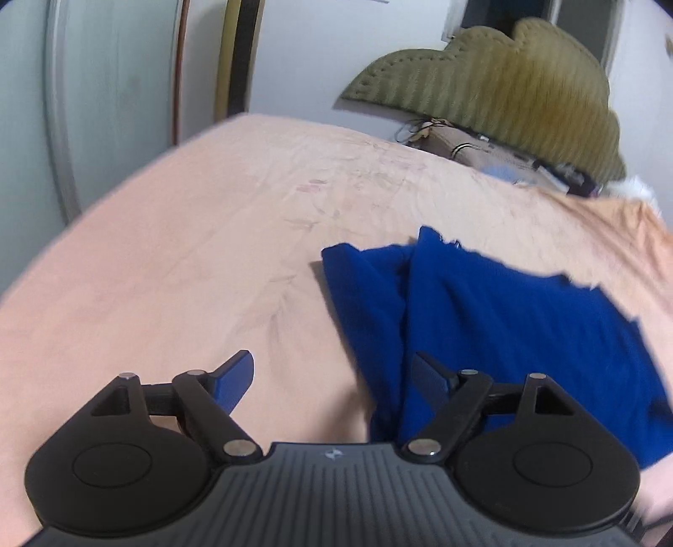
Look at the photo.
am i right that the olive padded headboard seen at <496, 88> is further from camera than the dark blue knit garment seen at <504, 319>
yes
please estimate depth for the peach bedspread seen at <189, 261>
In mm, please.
243 mm
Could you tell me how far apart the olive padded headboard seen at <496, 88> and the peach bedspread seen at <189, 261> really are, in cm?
154.9 cm
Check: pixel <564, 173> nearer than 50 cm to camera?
no
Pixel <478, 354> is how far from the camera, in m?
0.216 m
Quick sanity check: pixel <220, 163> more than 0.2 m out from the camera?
yes
